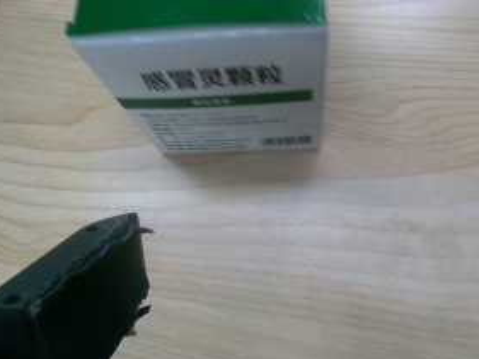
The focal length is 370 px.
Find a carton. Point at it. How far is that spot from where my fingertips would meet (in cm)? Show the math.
Where the fingertips would meet: at (325, 225), depth ≈ 11.2 cm
Carton: at (200, 84), depth ≈ 12.6 cm
Ahead = object depth - fingertip depth = 12.6 - 11.2 = 1.4 cm
Right of the fingertips ≈ -4.1 cm
Down from the fingertips ≈ -4.7 cm
Distance = √(ahead² + right² + down²) = √(1.4² + (-4.1)² + (-4.7)²) = 6.4 cm
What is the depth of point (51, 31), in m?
0.204
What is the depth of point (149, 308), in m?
0.153
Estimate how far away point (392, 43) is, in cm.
19.2
